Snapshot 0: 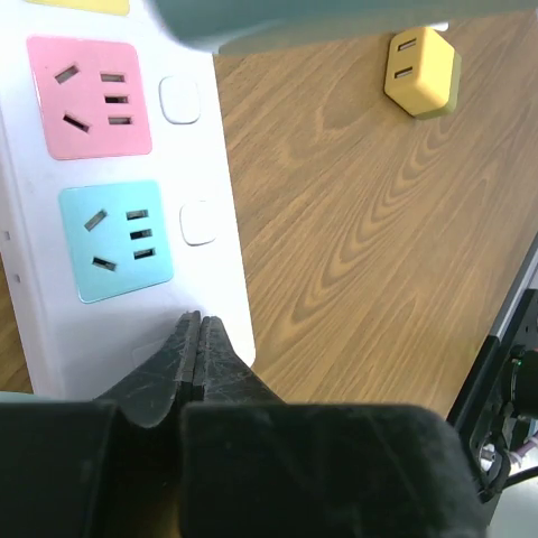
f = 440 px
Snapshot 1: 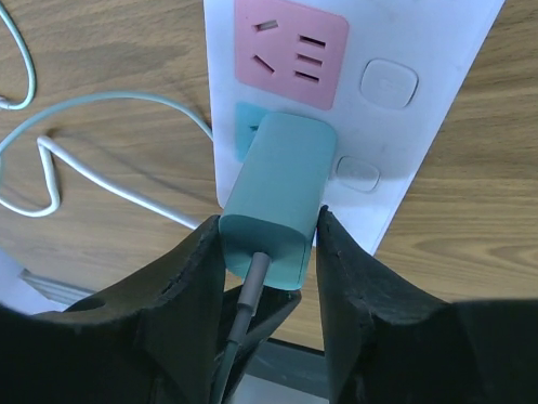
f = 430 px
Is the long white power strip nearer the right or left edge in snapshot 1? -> right
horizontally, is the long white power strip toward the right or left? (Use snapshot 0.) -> left
